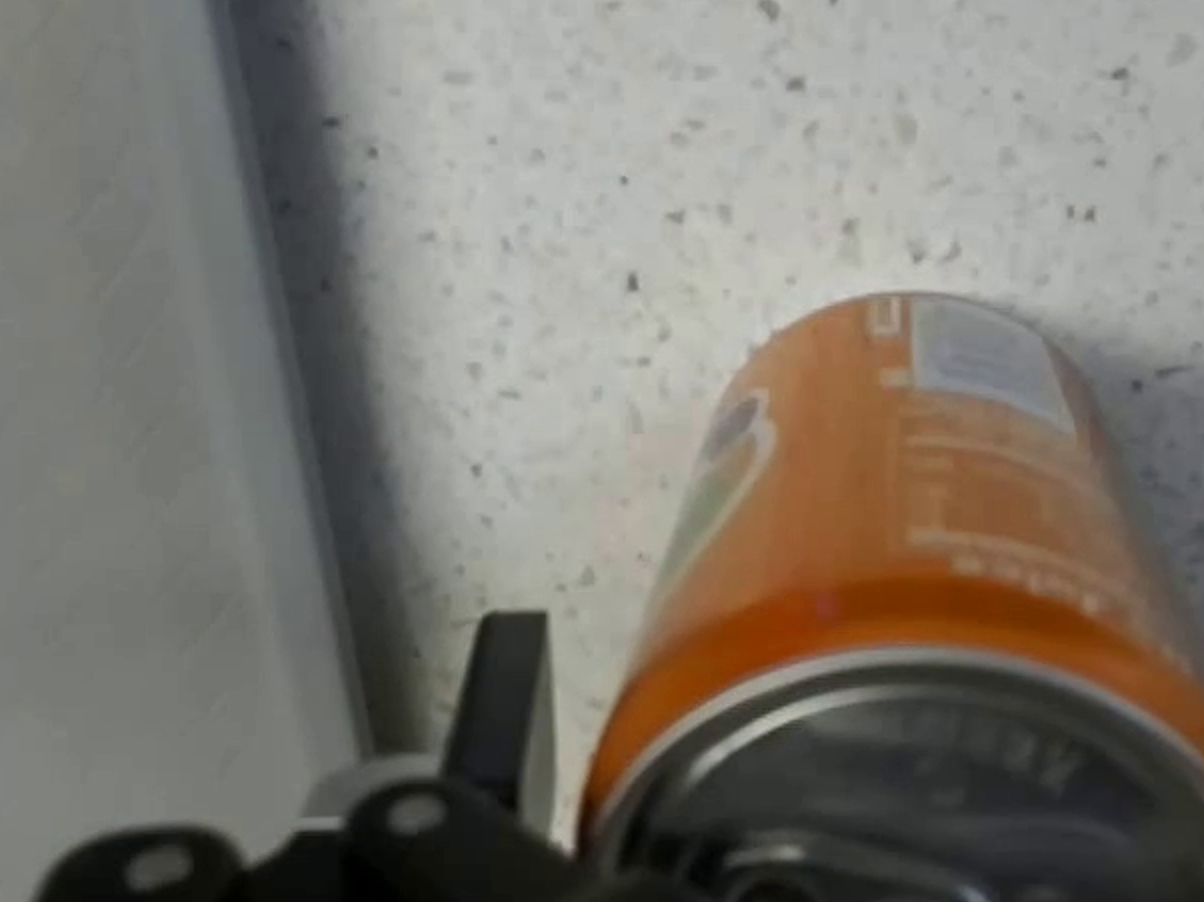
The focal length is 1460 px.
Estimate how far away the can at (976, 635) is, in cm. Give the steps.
True span ≈ 4.8 cm
Edges: (630, 663), (1189, 619)
Span in pixels = √((1189 − 630)² + (663 − 619)²) = 561 px
Distance from the camera = focal length × true span ÷ span in pixels = 1460 × 4.8 ÷ 561 = 12.5 cm
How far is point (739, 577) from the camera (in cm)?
12.7
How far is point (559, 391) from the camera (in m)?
0.209
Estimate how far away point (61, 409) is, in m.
0.218
